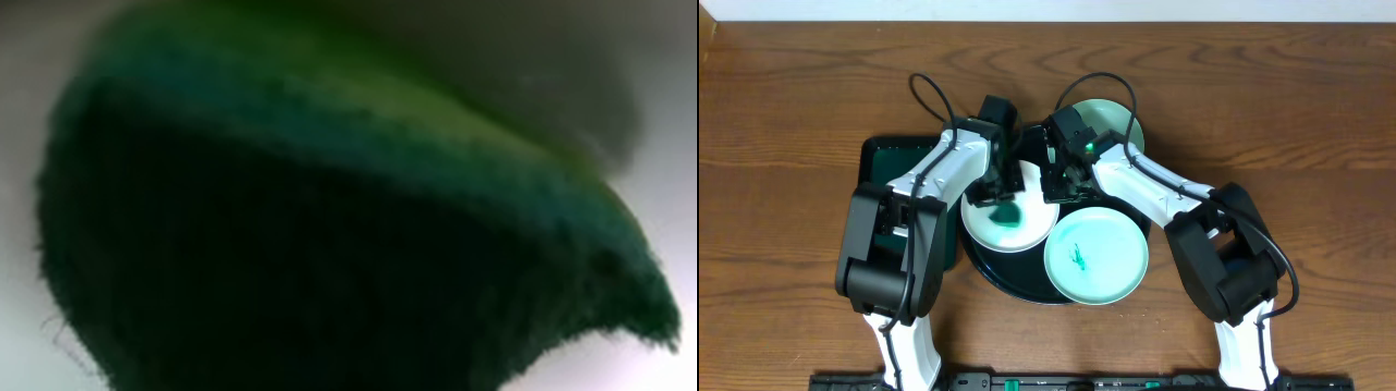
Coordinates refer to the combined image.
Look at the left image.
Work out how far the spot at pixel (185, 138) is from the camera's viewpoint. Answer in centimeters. 6.4 cm, roughly.
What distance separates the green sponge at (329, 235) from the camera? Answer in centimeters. 6.4 cm or so.
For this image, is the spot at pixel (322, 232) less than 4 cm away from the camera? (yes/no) No.
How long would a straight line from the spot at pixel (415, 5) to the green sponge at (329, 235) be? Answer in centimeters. About 2.4 cm, straight-line.
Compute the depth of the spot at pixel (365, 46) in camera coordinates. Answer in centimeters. That's 7.0 cm.
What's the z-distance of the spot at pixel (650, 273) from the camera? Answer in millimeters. That's 87 mm.
